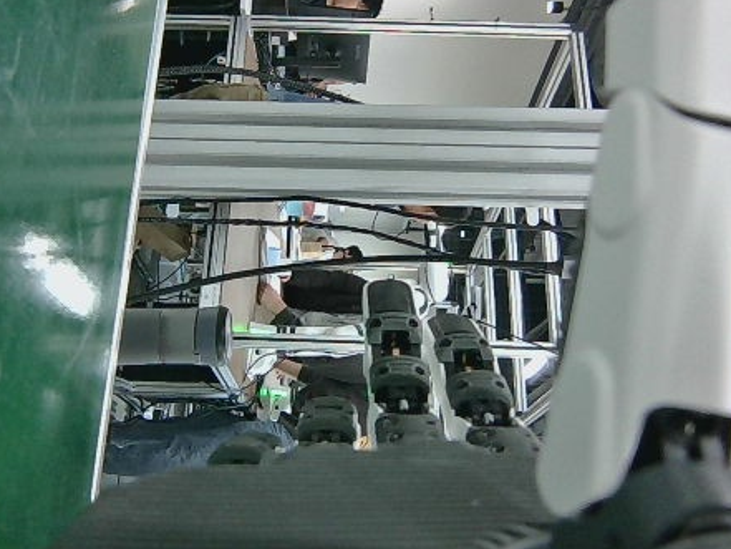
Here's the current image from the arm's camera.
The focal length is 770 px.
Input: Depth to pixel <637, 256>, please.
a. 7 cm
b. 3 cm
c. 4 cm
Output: a
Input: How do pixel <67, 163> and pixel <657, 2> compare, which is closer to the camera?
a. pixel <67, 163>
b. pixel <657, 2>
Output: b
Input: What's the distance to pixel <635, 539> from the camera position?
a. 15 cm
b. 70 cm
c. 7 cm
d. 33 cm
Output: c
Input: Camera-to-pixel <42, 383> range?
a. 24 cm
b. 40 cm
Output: a
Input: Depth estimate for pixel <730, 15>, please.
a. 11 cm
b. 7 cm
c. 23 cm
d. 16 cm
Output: b
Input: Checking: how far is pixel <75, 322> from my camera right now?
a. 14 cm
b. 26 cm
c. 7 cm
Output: b
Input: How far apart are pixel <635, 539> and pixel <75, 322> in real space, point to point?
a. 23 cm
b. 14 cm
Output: a
